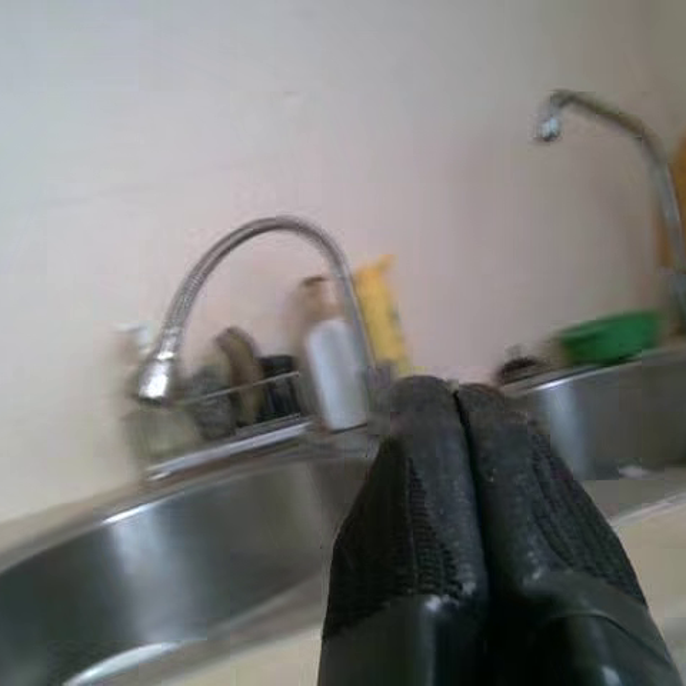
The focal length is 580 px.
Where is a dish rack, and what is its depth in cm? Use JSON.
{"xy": [173, 442], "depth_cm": 64.1}
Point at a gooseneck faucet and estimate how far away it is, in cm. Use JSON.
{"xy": [685, 292], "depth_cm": 74.4}
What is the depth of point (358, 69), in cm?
78.2
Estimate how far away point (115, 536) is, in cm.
54.7
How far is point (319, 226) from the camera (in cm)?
73.1
